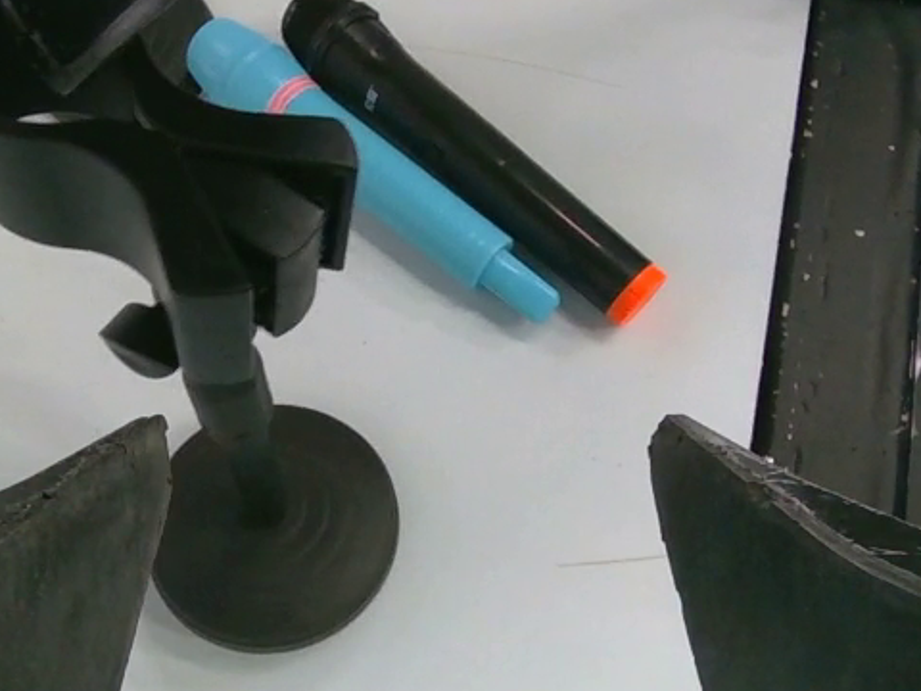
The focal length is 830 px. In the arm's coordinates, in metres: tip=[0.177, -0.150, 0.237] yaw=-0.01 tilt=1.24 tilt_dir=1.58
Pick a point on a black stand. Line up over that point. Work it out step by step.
Black stand: pixel (212, 356)
Going straight down, the gripper lands at: (457, 571)
Error right in the picture ≈ -0.043 m
Error up in the picture ≈ 0.026 m
Picture right, in the arm's axes = (cos(yaw), sin(yaw)) = (cos(-0.01), sin(-0.01)) = (1.000, -0.010)
Picture up, in the arm's axes = (-sin(yaw), cos(yaw)) = (0.010, 1.000)
Move = error right * picture right + error up * picture up = -0.043 * (1.000, -0.010) + 0.026 * (0.010, 1.000) = (-0.043, 0.026) m
Goal = tip + move = (0.177, -0.150) + (-0.043, 0.026) = (0.134, -0.124) m
Length of the move = sqrt((-0.043)^2 + 0.026^2) = 0.050 m
Lined up to begin with (within 0.02 m)? 0.050 >= 0.02, so no
